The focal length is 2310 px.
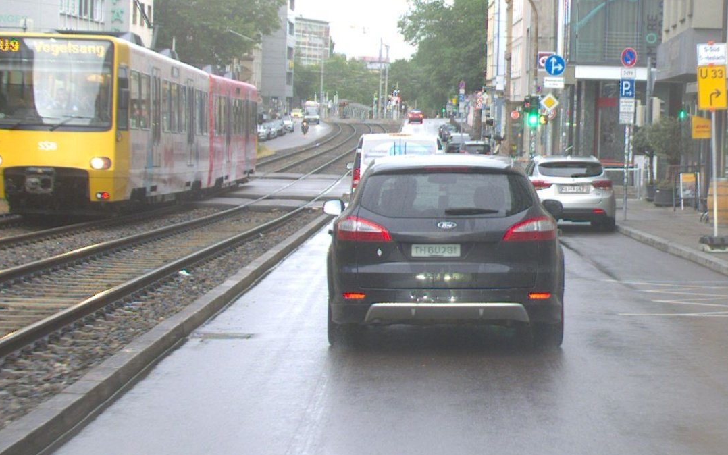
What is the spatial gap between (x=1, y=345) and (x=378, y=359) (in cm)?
315

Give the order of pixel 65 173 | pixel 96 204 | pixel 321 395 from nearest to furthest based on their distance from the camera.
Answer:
pixel 321 395 → pixel 65 173 → pixel 96 204

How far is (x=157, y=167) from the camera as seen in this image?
44.4 m

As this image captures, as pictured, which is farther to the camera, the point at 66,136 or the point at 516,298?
the point at 66,136

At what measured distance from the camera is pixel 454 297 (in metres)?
16.5

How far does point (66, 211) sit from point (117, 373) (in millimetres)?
30062

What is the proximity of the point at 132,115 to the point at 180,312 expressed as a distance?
74.1 ft

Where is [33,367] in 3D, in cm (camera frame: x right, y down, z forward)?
(-228, 96, 1611)

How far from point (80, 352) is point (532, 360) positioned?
3.58 m

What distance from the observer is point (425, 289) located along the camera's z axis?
16.4 meters

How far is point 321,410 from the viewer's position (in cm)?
1374

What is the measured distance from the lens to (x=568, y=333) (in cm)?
1656

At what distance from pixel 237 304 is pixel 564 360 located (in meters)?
5.59

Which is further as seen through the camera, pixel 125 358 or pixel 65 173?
pixel 65 173

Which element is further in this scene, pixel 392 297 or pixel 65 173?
pixel 65 173

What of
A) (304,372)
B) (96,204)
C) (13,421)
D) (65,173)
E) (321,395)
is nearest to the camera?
(13,421)

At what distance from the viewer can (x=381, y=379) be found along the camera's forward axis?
620 inches

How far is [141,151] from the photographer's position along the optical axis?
1686 inches

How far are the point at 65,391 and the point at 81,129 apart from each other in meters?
28.8

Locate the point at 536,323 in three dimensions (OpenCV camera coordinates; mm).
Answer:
(1230, 681, 16500)

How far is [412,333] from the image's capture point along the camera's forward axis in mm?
16886

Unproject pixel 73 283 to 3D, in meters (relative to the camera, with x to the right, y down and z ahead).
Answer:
(-3.28, 0.63, 26.29)

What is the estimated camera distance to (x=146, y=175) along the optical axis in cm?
4325
